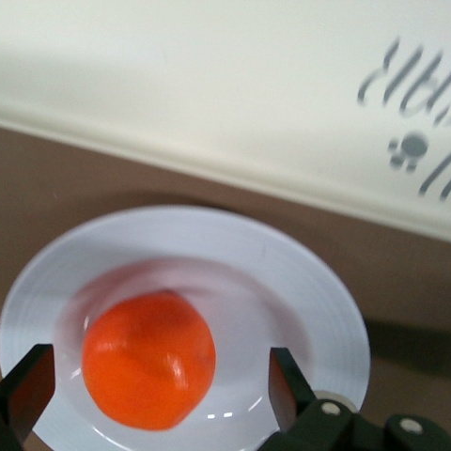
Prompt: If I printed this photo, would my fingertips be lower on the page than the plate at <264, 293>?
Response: Yes

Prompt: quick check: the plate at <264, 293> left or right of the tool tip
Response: Right

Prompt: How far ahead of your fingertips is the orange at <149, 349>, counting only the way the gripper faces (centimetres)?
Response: About 3.5 cm

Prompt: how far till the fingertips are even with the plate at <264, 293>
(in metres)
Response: About 0.054 m

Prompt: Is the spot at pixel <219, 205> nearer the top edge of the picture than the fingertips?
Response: Yes

